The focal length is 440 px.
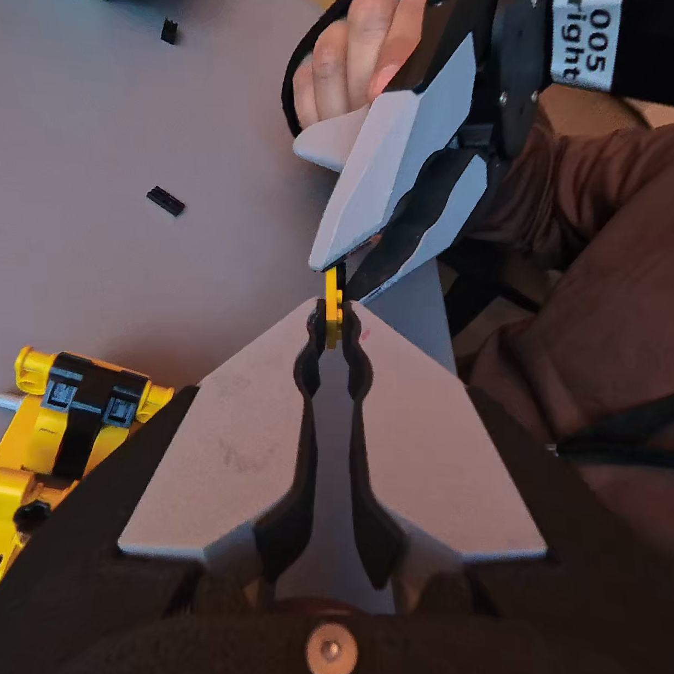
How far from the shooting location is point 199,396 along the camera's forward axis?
92 millimetres

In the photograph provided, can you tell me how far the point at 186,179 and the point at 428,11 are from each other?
0.464 feet

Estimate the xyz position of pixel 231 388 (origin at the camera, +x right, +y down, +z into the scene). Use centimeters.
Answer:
(-2.3, 1.1, 9.4)

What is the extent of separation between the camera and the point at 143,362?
0.563 ft

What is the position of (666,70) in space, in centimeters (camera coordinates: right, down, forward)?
(12.6, -10.2, 17.2)

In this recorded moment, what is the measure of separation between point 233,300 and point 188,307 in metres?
0.022

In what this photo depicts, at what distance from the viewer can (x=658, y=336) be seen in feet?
0.849

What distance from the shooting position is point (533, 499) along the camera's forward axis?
0.233ft

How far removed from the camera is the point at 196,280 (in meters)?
0.204

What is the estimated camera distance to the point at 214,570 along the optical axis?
0.062 m

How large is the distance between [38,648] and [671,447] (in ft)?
0.948

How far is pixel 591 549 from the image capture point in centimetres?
6.4

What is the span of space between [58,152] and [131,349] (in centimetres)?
10.5

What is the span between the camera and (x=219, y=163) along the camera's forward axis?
25.5cm

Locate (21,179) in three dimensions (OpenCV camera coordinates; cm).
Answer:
(-13.3, -6.6, 18.6)

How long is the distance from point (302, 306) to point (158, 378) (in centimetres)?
8.1

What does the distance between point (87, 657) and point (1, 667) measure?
0.040 feet

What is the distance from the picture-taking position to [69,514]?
68 millimetres
